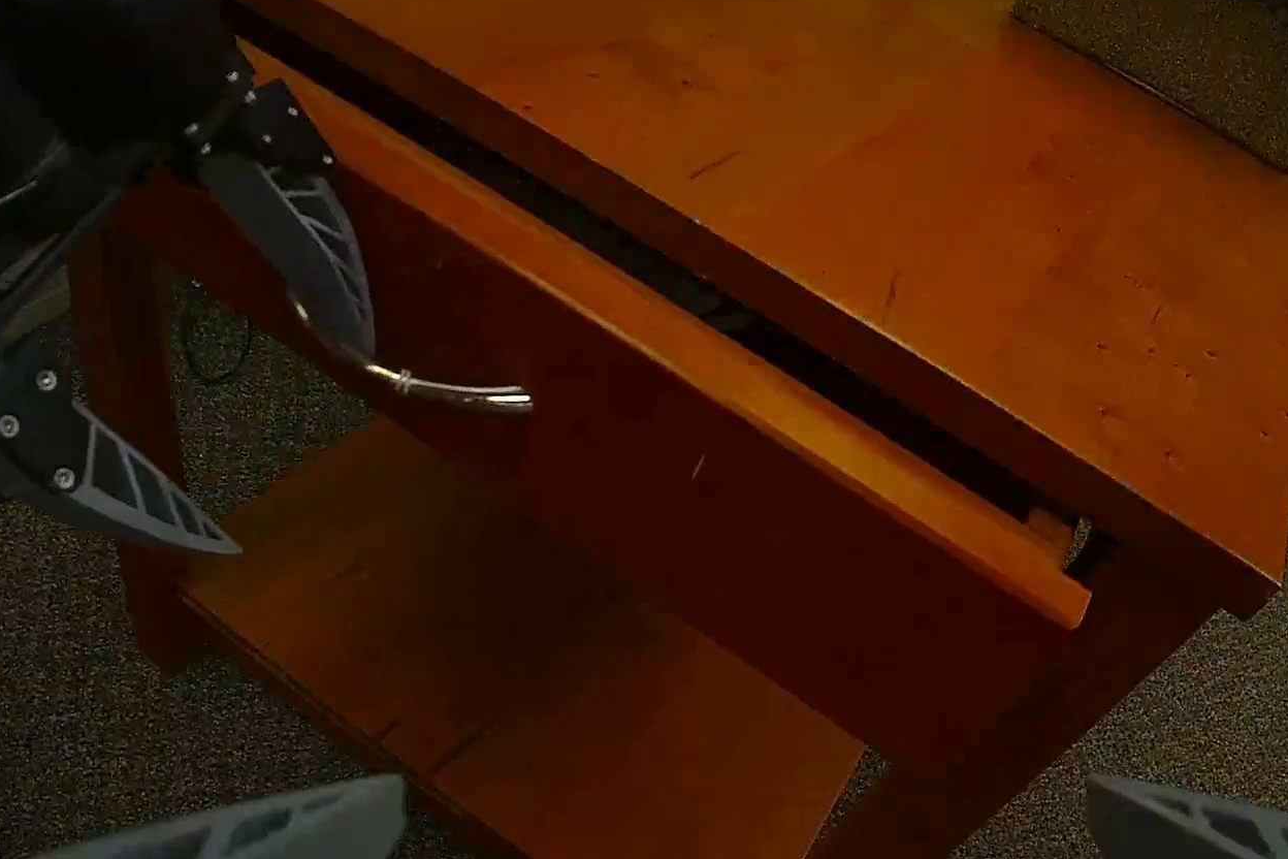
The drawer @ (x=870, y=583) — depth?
31.2 centimetres
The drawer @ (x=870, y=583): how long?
25.6 centimetres
